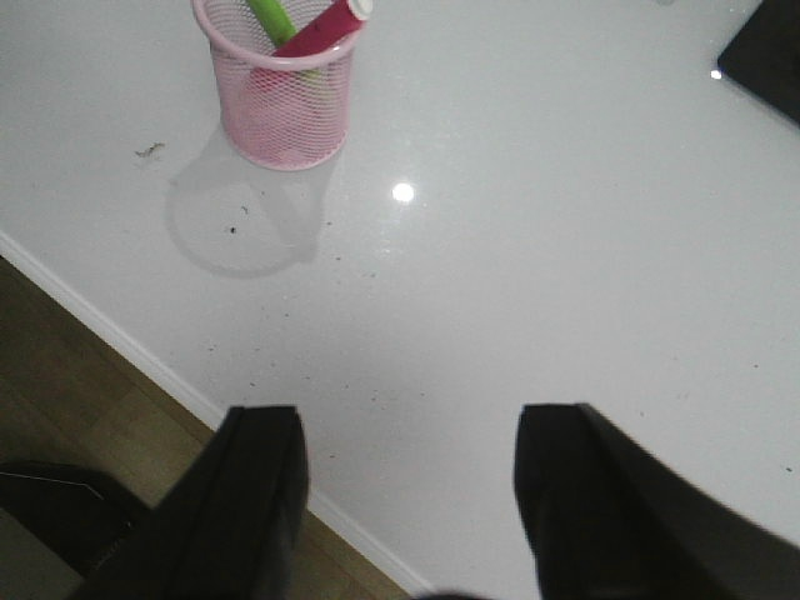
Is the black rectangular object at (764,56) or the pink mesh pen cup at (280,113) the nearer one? pink mesh pen cup
